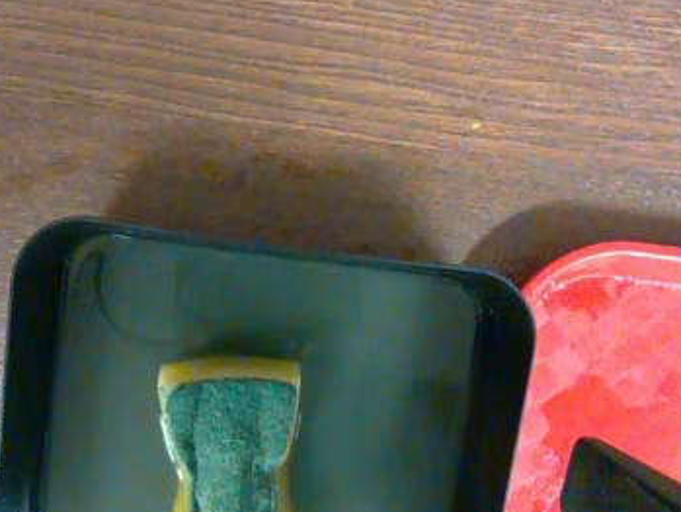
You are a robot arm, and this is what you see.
Prompt: Tell me the distance from the camera to the point at (467, 317).
A. 27.1 cm
B. 49.3 cm
C. 8.2 cm
D. 14.9 cm
Response: A

Prompt: In this picture, how far from the camera is the point at (246, 110)?
A. 13.5 cm
B. 95.8 cm
C. 49.8 cm
D. 25.9 cm
Response: D

Prompt: Please report the distance between the lens and the point at (404, 294).
A. 13.1 cm
B. 111.0 cm
C. 26.8 cm
D. 54.5 cm
Response: C

Prompt: How far away from the viewer does the point at (510, 184) sit?
A. 53.0 cm
B. 27.4 cm
C. 14.1 cm
D. 7.3 cm
Response: B

Prompt: For this image, determine the depth of the point at (305, 12).
A. 25.9 cm
B. 108.8 cm
C. 53.1 cm
Response: A

Prompt: If I'm looking through this camera, how far away is the point at (301, 413)?
A. 12.4 cm
B. 26.8 cm
Response: B

Prompt: How far from the camera would you say the point at (166, 188) is?
A. 25.8 cm
B. 13.1 cm
Response: A

Prompt: How far apart, point to point, are the point at (510, 184) and the point at (305, 12)?
A. 22.6 cm
B. 11.0 cm
C. 94.8 cm
D. 46.3 cm
Response: B

